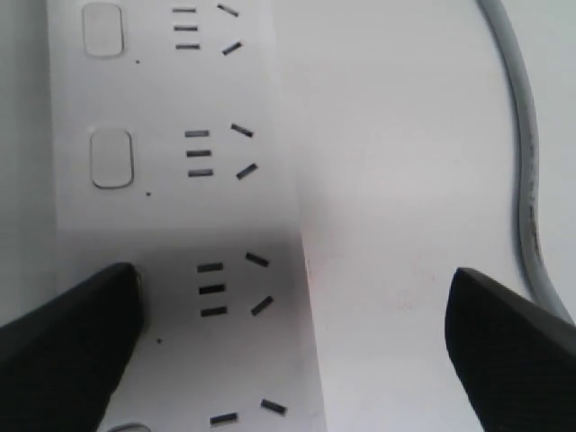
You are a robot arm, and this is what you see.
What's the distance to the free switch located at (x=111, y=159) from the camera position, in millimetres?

122 mm.

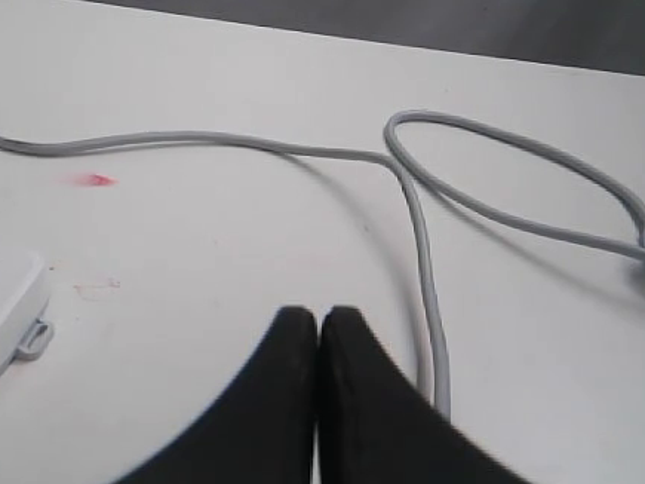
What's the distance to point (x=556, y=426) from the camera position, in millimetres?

347 mm.

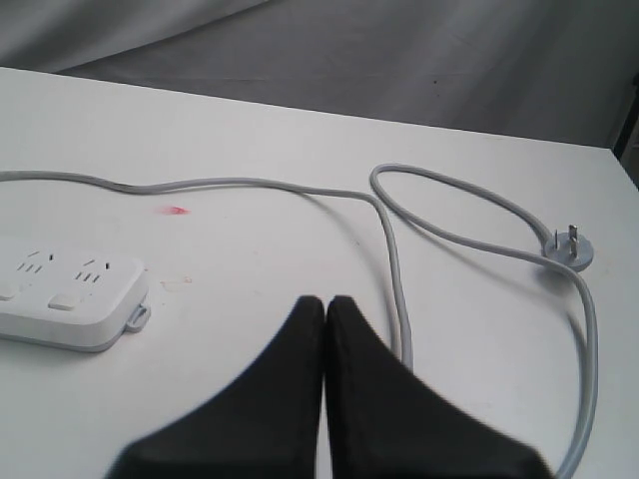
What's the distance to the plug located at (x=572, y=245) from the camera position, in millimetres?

420 mm.

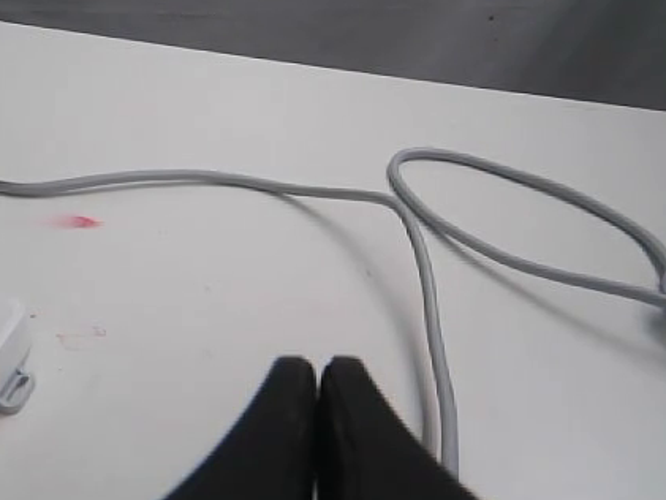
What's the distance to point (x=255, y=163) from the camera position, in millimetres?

539 mm.

